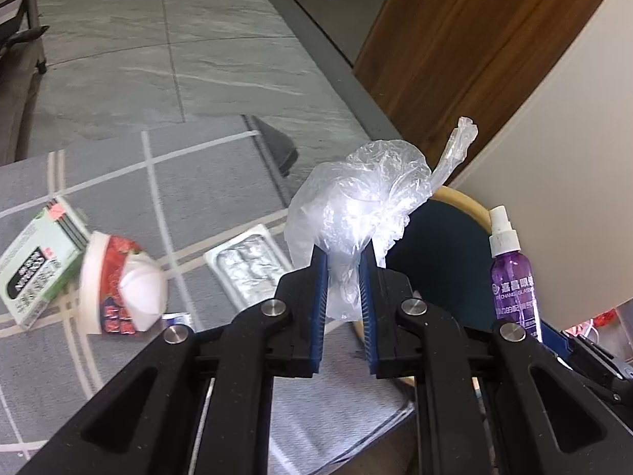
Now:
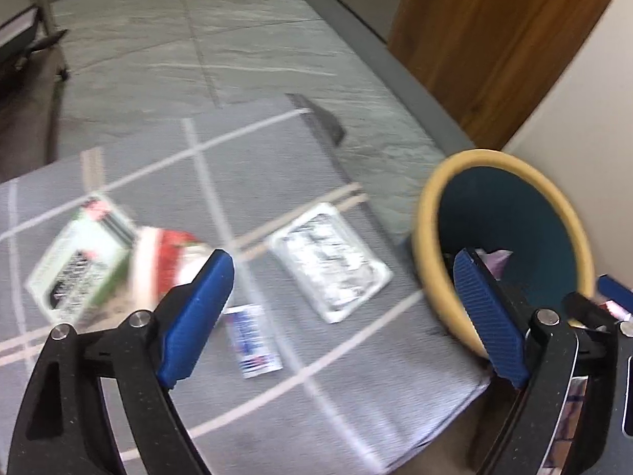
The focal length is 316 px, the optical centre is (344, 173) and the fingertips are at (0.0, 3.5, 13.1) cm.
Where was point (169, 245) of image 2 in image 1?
[115, 251]
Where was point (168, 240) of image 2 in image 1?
[114, 246]
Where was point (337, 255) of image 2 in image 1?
[266, 275]
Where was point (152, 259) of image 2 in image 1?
[100, 262]
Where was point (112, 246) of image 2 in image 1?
[66, 246]
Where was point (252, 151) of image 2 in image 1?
[202, 169]
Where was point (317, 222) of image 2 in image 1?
[251, 242]
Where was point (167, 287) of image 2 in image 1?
[112, 290]
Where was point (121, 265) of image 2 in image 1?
[72, 265]
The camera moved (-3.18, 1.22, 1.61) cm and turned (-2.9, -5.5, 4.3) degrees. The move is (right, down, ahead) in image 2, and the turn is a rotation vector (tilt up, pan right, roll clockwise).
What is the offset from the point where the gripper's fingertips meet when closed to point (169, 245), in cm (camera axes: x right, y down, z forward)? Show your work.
Same point in image 1: (115, 251)
Lens distortion: too large to triangulate
Estimated depth ≈ 22.6 cm
Right of the camera ≈ -14.4 cm
Down from the camera ≈ 5.9 cm
Offset = (right, down, depth) − fingertips = (-14.4, 5.9, 22.6) − (0.0, 3.5, 13.1) = (-14.4, 2.4, 9.5) cm
Between the fingers? no
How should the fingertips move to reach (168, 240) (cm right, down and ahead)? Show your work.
Same point in image 1: (114, 246)
Lens distortion: too large to triangulate
Estimated depth ≈ 23.0 cm
Right of the camera ≈ -14.7 cm
Down from the camera ≈ 5.6 cm
Offset = (right, down, depth) − fingertips = (-14.7, 5.6, 23.0) − (0.0, 3.5, 13.1) = (-14.7, 2.1, 9.9) cm
Between the fingers? no
